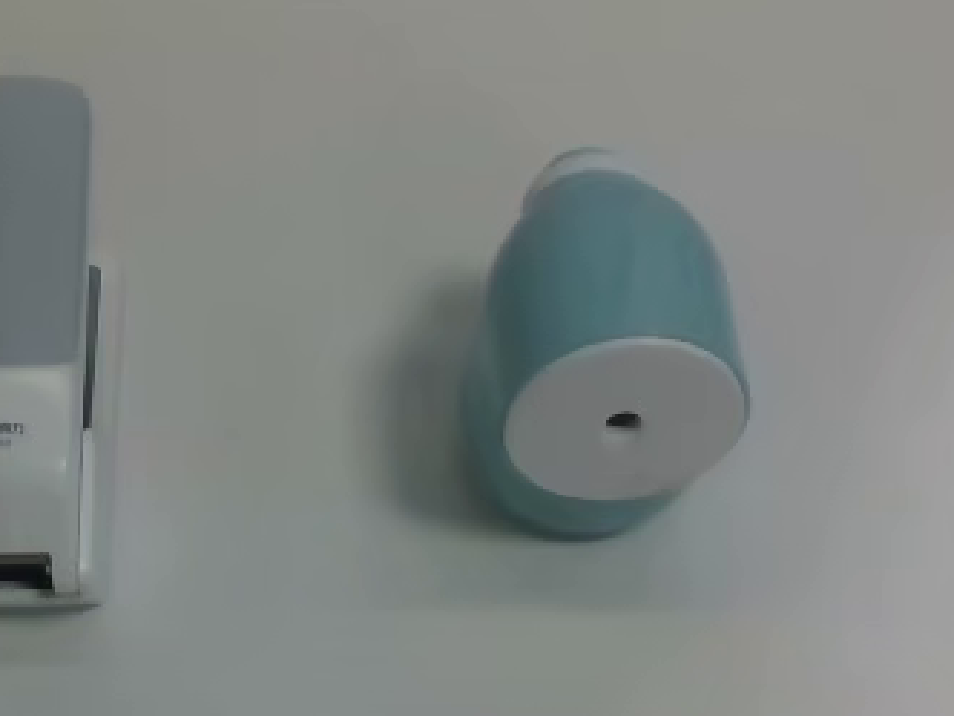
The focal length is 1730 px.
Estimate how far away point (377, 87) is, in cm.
58.7
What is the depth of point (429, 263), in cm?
53.8
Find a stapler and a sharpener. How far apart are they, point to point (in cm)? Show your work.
Stapler: at (12, 343), depth ≈ 43.1 cm
Sharpener: at (613, 349), depth ≈ 40.0 cm
Gap in the image plane ≈ 14.4 cm
Depth gap = 43.1 - 40.0 = 3.1 cm
Distance = √(gap in the image plane² + depth gap²) = √(14.4² + 3.1²) = 14.7 cm
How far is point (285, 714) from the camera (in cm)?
44.0
